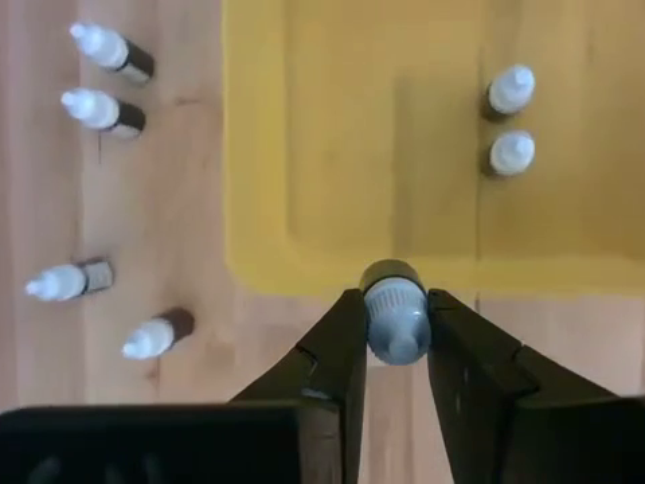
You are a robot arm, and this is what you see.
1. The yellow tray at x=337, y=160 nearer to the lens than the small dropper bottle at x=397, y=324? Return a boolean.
False
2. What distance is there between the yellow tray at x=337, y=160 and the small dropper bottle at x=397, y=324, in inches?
~6.0 inches
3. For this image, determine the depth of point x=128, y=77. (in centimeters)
~24.2 centimeters
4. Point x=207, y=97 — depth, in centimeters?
~24.6 centimeters
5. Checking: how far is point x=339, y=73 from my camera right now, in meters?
~0.233 meters
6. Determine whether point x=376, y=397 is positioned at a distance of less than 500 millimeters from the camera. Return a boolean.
True
